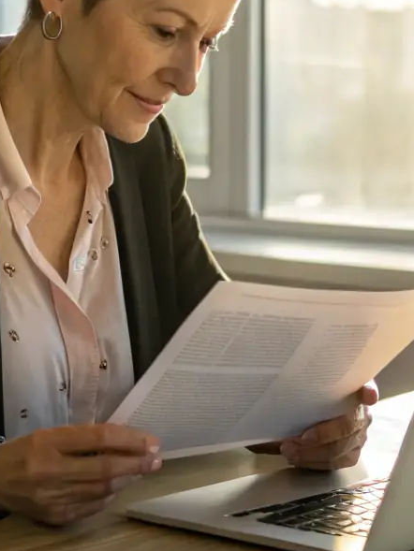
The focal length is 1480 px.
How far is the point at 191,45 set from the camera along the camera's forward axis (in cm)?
152

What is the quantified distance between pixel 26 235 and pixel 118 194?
150 millimetres

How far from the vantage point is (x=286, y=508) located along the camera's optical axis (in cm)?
122

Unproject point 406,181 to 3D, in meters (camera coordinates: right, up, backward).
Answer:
(0.37, 0.17, -2.72)

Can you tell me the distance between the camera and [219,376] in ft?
4.05

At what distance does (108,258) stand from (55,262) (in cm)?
7

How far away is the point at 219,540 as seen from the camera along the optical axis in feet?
3.76

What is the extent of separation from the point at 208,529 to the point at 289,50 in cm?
184

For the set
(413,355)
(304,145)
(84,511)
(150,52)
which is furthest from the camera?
(304,145)

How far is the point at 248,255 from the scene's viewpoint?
263 centimetres

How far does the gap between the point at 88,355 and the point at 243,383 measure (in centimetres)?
35

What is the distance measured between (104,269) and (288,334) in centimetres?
43

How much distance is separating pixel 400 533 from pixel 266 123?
6.25 feet

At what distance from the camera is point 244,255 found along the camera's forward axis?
104 inches

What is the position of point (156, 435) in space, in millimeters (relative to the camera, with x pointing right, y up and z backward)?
(-42, -134, -1269)

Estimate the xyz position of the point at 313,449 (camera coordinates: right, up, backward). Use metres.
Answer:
(0.10, -0.15, -1.34)

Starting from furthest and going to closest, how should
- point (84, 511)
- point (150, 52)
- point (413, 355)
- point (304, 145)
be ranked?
point (304, 145), point (413, 355), point (150, 52), point (84, 511)

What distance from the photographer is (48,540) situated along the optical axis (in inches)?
44.6

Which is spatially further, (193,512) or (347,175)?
(347,175)

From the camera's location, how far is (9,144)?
1522mm

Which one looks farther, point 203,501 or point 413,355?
point 413,355

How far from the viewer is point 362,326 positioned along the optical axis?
1273mm

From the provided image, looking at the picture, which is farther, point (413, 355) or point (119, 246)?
point (413, 355)
